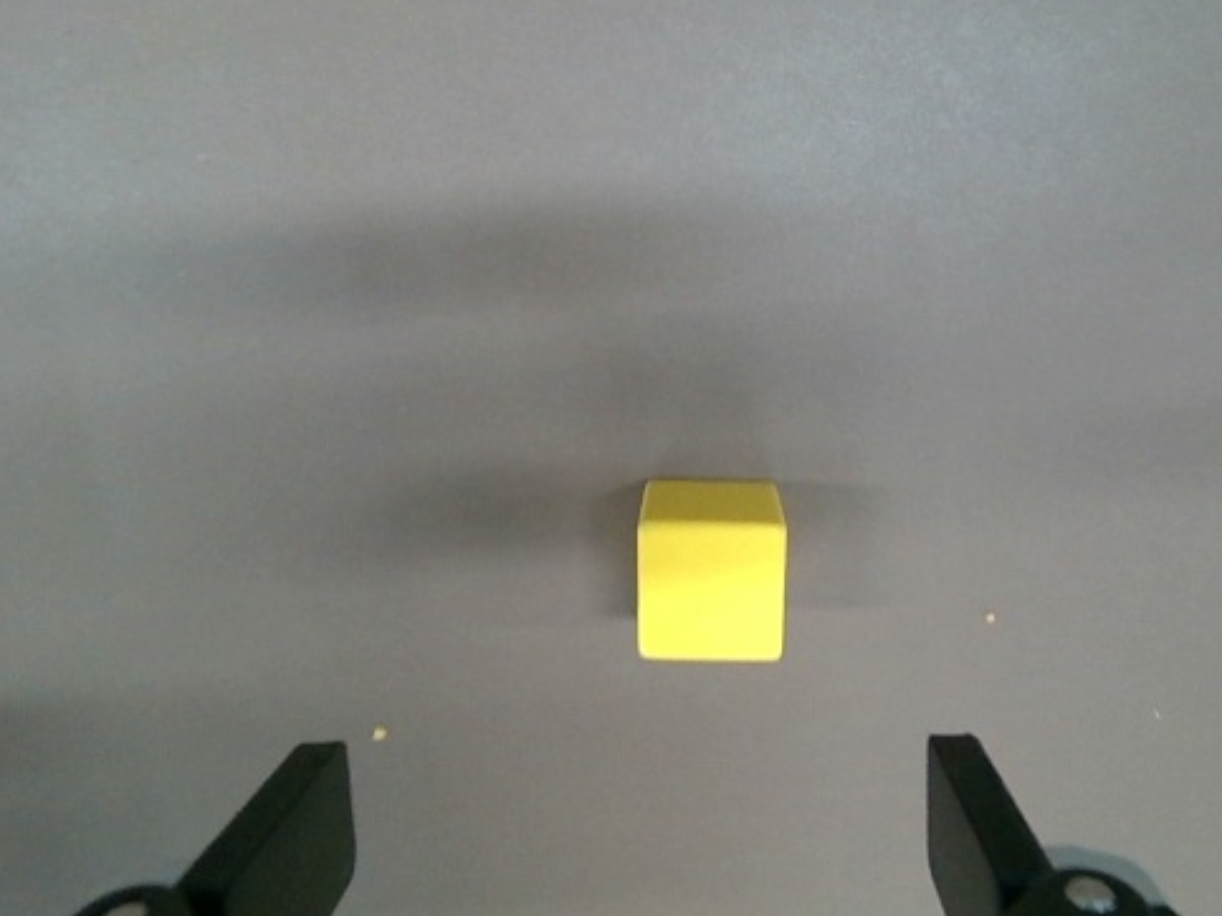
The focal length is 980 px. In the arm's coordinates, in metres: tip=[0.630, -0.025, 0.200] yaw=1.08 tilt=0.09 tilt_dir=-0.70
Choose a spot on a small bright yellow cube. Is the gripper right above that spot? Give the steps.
Small bright yellow cube: at (712, 540)
Where the gripper would land: (680, 444)
Offset right in the image ~ 0.012 m
Offset up in the image ~ -0.021 m
Image right, in the arm's axes = (cos(yaw), sin(yaw)) = (cos(1.08), sin(1.08)) = (0.471, 0.882)
Image up, in the arm's axes = (-sin(yaw), cos(yaw)) = (-0.882, 0.471)
Move = offset right * image right + offset up * image up = 0.012 * (0.471, 0.882) + (-0.021) * (-0.882, 0.471) = (0.024, 0.001) m
New position = tip + move = (0.630, -0.025) + (0.024, 0.001) = (0.654, -0.024) m
Length of the move = sqrt(0.024**2 + 0.001**2) = 0.024 m
Lined up (within 0.02 m)? 0.024 >= 0.02, so no
